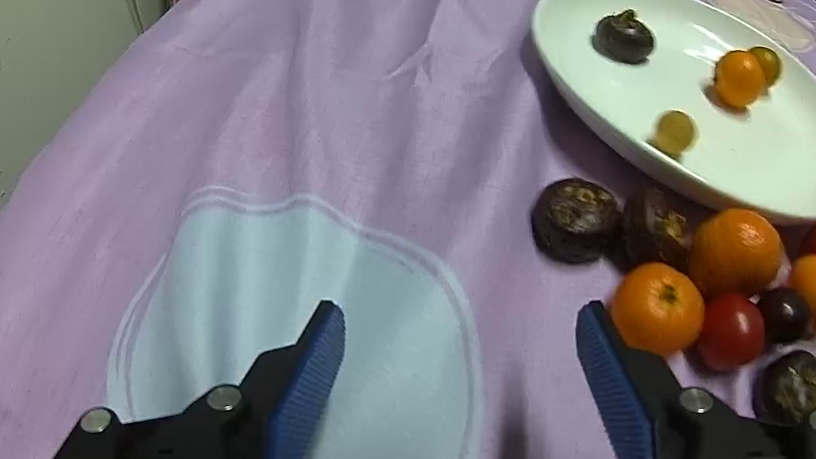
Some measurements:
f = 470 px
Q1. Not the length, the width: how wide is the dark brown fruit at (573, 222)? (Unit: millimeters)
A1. Looks like 37 millimeters.

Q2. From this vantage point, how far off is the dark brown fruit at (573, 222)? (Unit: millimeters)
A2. 188 millimeters.

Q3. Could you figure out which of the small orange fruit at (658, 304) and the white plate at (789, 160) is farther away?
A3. the white plate

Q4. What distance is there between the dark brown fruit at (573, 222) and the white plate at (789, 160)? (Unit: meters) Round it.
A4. About 0.19 meters apart.

